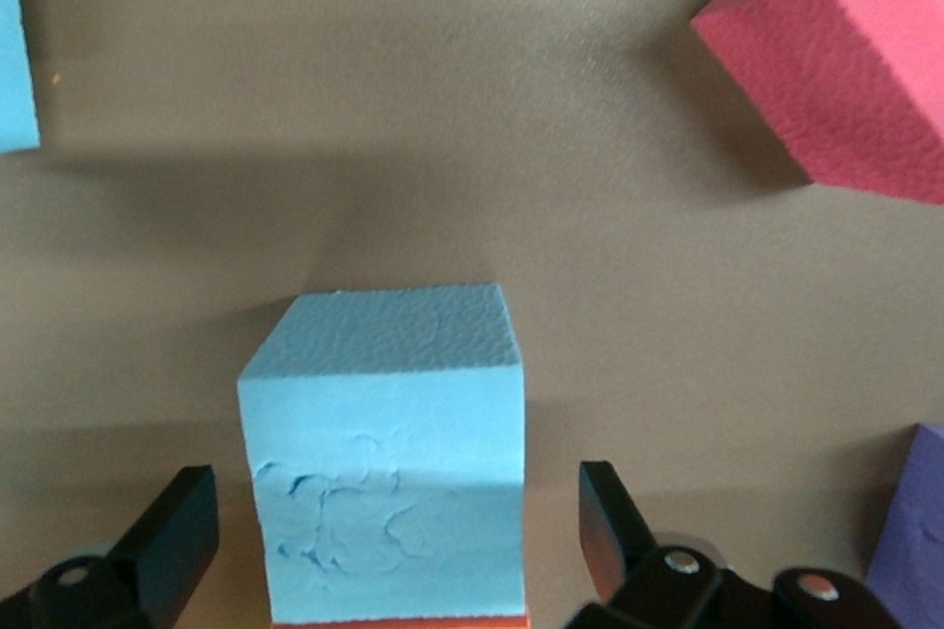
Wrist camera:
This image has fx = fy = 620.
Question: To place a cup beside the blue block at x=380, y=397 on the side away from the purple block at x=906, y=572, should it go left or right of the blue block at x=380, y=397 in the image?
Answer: left

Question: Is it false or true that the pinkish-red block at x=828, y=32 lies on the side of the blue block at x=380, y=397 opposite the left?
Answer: true

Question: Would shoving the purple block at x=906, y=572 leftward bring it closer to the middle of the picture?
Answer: yes

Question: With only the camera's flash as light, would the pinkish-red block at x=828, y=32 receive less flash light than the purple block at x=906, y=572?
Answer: no

